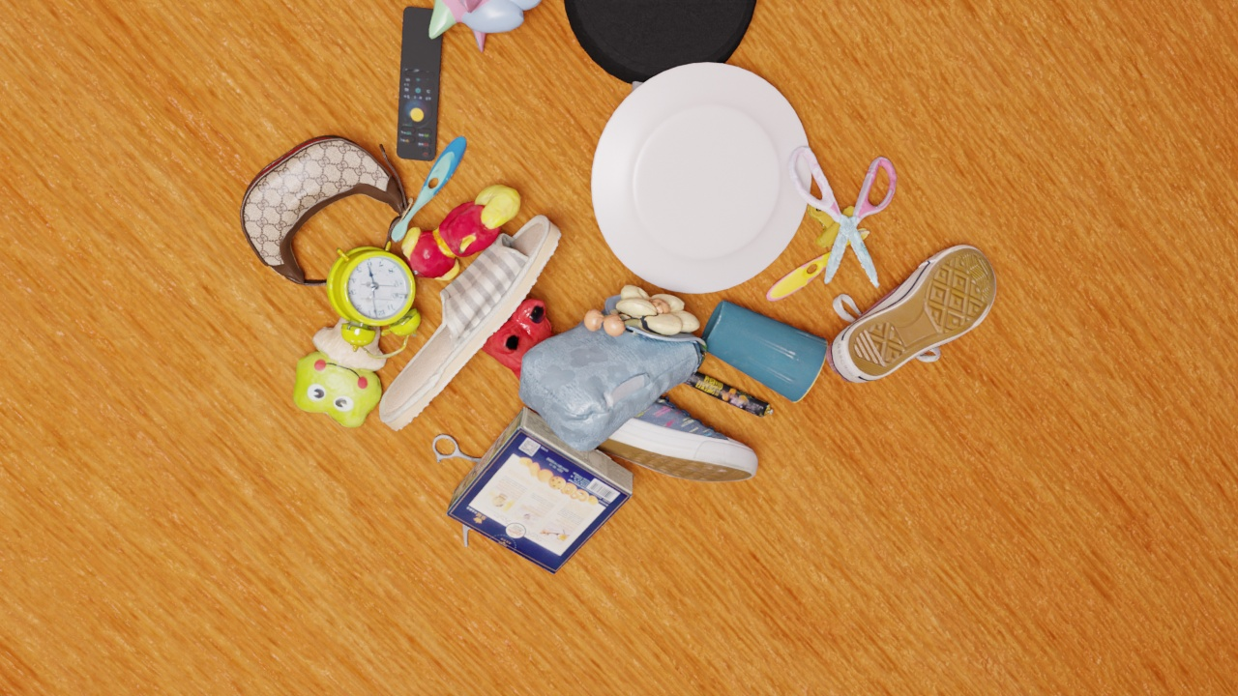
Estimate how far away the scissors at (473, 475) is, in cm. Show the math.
Opposite edges: (522, 412), (463, 543)
Actual size across the view ≈ 15.9 cm
Size in pixels = √((522 − 463)² + (543 − 412)²) = 144 px
Focal length ≈ 890 px
Depth = focal length × actual size ÷ size in pixels = 890 × 15.9 ÷ 144 = 98.3 cm
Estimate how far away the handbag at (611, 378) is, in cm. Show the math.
Opposite edges: (558, 436), (694, 336)
Actual size across the view ≈ 17.0 cm
Size in pixels = √((694 − 558)² + (436 − 336)²) = 169 px
Depth = focal length × actual size ÷ size in pixels = 890 × 17.0 ÷ 169 = 89.5 cm
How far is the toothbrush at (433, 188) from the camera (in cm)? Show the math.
Opposite edges: (463, 136), (395, 242)
Actual size across the view ≈ 13.0 cm
Size in pixels = √((463 − 395)² + (242 − 136)²) = 126 px
Depth = focal length × actual size ÷ size in pixels = 890 × 13.0 ÷ 126 = 91.8 cm
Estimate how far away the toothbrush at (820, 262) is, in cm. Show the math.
Opposite edges: (766, 298), (868, 234)
Actual size across the view ≈ 13.4 cm
Size in pixels = √((868 − 766)² + (298 − 234)²) = 120 px
Depth = focal length × actual size ÷ size in pixels = 890 × 13.4 ÷ 120 = 99.4 cm
